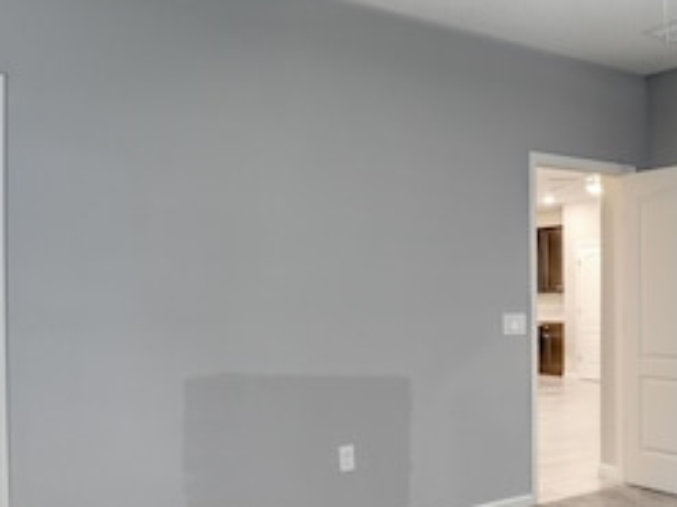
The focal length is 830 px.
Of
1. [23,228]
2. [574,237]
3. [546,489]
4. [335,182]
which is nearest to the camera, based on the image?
[23,228]

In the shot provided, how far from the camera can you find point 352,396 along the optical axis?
420 cm

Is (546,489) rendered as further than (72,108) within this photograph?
Yes

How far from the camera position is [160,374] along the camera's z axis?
3.74 metres

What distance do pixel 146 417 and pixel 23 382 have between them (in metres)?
0.50

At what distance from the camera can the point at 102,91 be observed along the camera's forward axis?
12.1ft

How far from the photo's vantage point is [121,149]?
3.72 meters

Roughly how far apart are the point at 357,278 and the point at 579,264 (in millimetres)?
8061

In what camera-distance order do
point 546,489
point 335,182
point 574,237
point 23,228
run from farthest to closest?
point 574,237 > point 546,489 > point 335,182 > point 23,228

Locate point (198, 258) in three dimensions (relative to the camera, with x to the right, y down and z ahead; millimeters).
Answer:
(-587, 32, 3855)

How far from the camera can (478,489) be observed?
4.57 meters

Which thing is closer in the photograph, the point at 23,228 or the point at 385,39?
the point at 23,228

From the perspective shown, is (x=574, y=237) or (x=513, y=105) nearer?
(x=513, y=105)

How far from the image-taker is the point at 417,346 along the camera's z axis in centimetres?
442

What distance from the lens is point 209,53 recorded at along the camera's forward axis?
3.93 m

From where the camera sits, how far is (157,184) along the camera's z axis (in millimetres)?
3786

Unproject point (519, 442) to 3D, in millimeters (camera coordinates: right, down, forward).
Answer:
(1070, 1112, 4743)

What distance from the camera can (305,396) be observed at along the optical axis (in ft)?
13.4

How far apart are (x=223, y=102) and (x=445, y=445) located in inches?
82.6

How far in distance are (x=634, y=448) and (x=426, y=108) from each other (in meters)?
2.58

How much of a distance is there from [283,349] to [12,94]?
60.5 inches

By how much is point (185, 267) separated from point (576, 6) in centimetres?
231

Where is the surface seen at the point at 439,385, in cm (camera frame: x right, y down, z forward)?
(57, 72, 448)
